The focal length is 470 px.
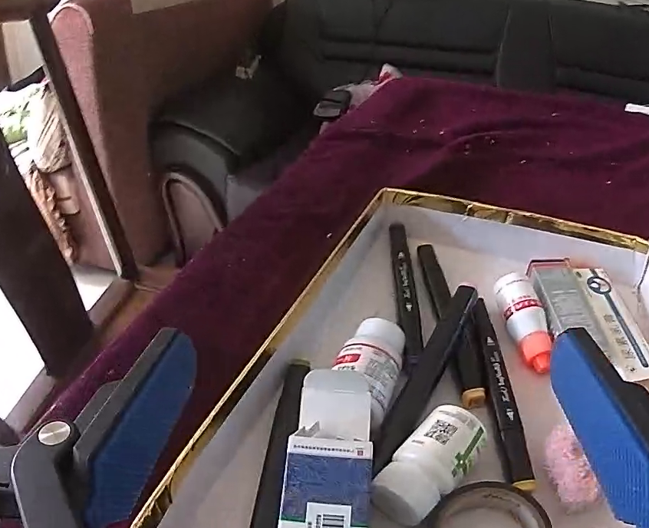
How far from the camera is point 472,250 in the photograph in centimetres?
35.3

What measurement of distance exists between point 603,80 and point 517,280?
1346 millimetres

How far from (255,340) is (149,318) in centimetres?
7.7

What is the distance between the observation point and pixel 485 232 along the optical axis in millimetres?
345

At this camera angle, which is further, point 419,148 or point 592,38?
point 592,38

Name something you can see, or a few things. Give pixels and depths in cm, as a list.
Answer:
- gold-rimmed white tray [518,216]: 33.1 cm
- blue-white medicine box [322,524]: 15.7 cm
- red-capped tube [524,320]: 26.5 cm

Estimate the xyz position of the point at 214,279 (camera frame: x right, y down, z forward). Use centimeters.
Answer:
(-8.0, 1.2, 33.6)

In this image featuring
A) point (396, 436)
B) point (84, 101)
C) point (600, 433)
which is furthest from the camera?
point (84, 101)

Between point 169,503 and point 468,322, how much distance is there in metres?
0.20

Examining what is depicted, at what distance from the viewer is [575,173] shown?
457mm

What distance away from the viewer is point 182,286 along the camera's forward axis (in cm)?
33.0

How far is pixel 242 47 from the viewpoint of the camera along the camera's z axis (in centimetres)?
154.7

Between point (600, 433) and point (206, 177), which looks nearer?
point (600, 433)

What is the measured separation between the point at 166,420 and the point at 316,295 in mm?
190

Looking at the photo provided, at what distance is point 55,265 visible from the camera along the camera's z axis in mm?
563

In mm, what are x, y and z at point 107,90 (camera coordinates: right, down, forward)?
(-588, -437, 1092)

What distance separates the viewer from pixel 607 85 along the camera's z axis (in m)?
1.23

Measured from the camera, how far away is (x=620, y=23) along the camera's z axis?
116.3cm
